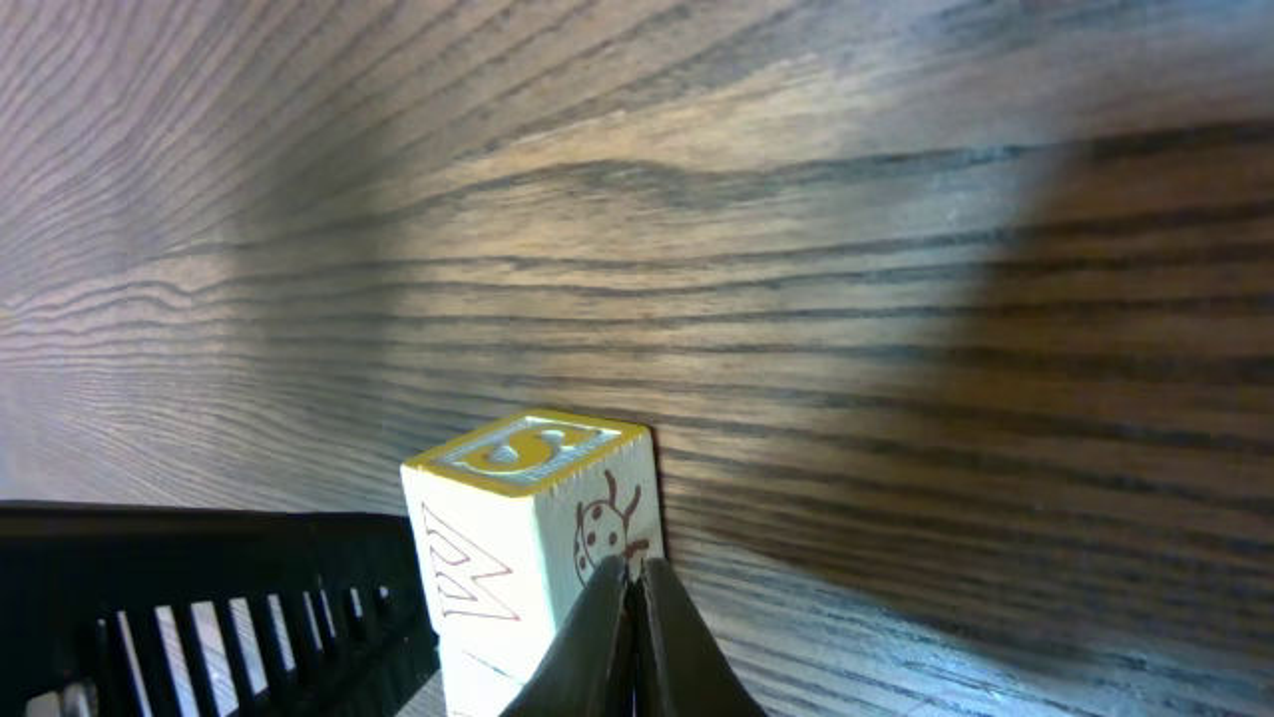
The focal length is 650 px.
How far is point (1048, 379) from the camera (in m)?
0.071
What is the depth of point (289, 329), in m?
0.175
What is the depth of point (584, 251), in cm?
10.7
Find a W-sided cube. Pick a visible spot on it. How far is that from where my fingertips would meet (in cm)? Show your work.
Where the fingertips would meet: at (630, 592), depth ≈ 9.5 cm
W-sided cube: at (532, 496), depth ≈ 8.7 cm
Forward = object depth - fingertip depth = 8.7 - 9.5 = -0.8 cm
Right of the fingertips ≈ -1.3 cm
Down from the fingertips ≈ -1.6 cm
Straight-line distance = √(forward² + right² + down²) = √((-0.8)² + (-1.3)² + (-1.6)²) = 2.2 cm
